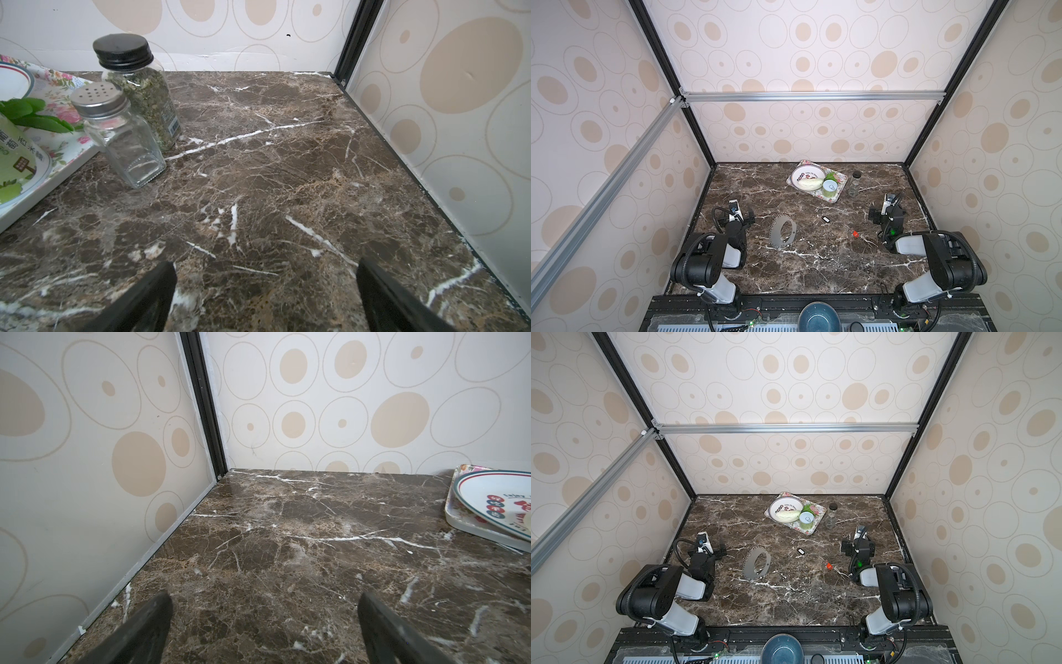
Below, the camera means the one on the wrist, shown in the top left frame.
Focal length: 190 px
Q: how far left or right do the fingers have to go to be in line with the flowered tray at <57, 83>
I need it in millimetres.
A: Left: 309 millimetres
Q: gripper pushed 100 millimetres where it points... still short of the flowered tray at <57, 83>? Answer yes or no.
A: Yes
